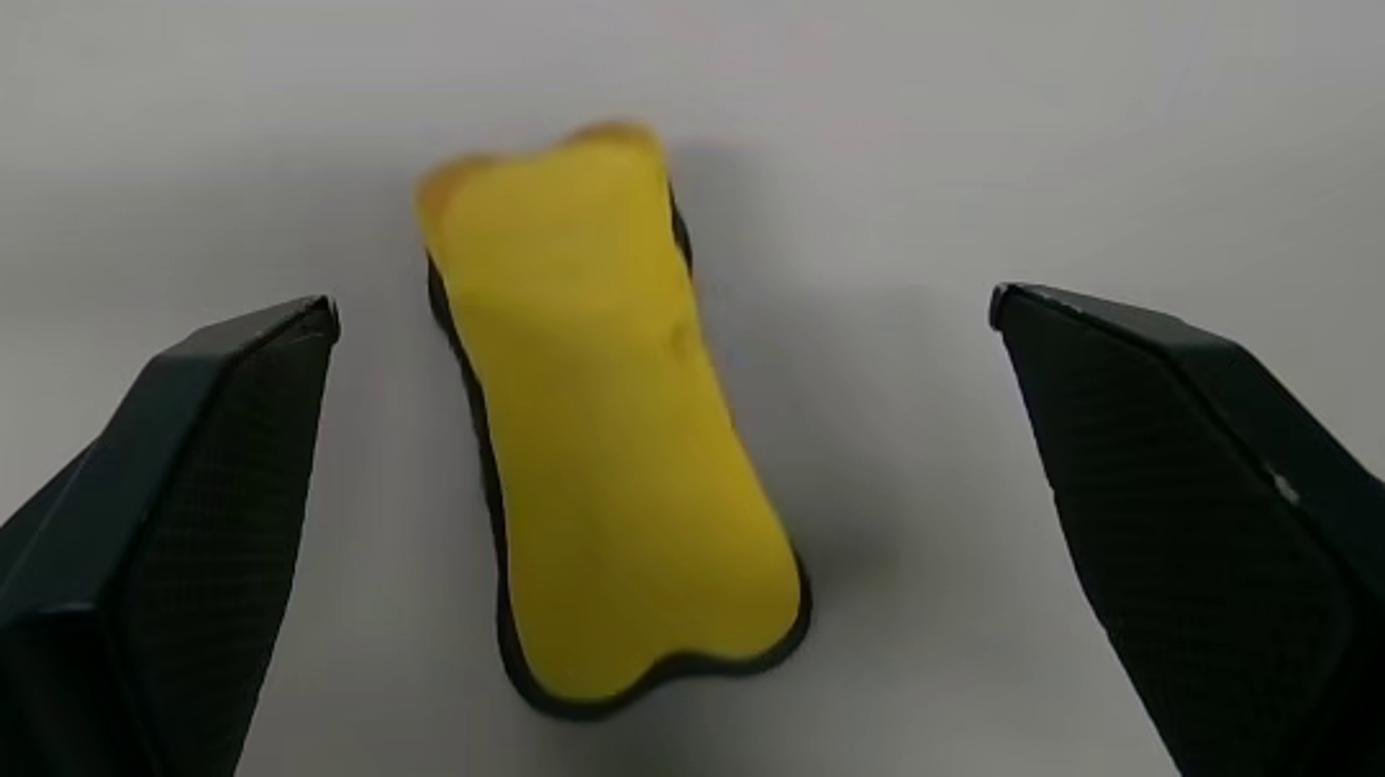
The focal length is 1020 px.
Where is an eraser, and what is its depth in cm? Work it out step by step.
Position in the image: (601, 424)
Edge pixels: (518, 154), (673, 678)
Size in pixels = √((673 − 518)² + (678 − 154)²) = 546 px
Actual size ≈ 6.4 cm
Distance = focal length × actual size / size in pixels = 1020 × 6.4 / 546 = 12.0 cm
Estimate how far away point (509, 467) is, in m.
0.115
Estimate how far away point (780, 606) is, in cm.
10.8
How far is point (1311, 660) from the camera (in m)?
0.062
